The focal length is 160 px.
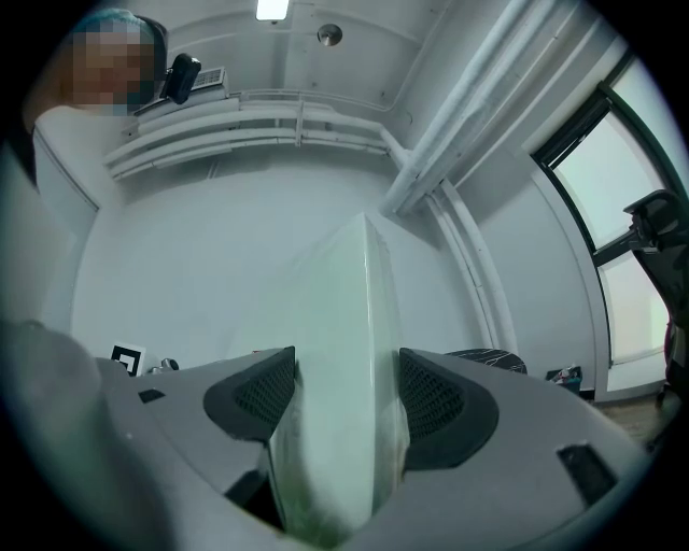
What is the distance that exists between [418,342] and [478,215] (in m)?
1.086

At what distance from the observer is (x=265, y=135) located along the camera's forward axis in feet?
3.374

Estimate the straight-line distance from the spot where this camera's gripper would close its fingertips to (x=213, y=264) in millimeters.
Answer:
1169

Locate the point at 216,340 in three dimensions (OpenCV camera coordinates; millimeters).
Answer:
(-743, 395, 755)

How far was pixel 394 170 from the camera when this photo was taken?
1.745 meters

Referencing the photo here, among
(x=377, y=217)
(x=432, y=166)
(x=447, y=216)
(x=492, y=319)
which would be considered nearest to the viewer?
(x=492, y=319)

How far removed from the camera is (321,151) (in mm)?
1552

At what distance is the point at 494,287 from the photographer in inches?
33.01

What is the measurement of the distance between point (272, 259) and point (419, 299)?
1.112m

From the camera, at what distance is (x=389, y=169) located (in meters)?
1.727

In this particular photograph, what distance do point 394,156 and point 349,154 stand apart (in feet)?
1.868

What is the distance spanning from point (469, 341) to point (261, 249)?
186.6cm

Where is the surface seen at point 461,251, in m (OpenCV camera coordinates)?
(0.861, -0.157, 1.058)

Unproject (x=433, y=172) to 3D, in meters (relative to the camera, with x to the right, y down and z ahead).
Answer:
(0.648, -0.737, 1.007)

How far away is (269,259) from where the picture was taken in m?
1.009

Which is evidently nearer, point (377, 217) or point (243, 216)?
point (243, 216)

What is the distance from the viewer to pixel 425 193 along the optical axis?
1197mm

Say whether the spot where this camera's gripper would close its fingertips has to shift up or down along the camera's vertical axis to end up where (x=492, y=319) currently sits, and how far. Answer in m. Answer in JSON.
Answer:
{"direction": "down", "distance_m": 0.270}

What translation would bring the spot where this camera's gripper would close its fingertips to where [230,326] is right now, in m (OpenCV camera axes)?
(-0.660, 0.263, 0.700)

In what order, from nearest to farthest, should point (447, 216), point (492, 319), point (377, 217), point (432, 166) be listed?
point (492, 319) → point (432, 166) → point (447, 216) → point (377, 217)

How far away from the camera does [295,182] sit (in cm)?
129.7

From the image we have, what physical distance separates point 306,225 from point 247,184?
68.3 centimetres

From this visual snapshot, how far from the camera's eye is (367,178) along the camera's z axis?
1.554m

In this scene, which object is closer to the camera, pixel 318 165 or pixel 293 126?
pixel 293 126

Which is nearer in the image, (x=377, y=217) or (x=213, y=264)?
(x=213, y=264)

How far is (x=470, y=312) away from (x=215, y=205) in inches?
90.40

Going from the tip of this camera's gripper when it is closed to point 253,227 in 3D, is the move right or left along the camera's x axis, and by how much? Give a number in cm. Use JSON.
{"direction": "left", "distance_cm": 65.3}
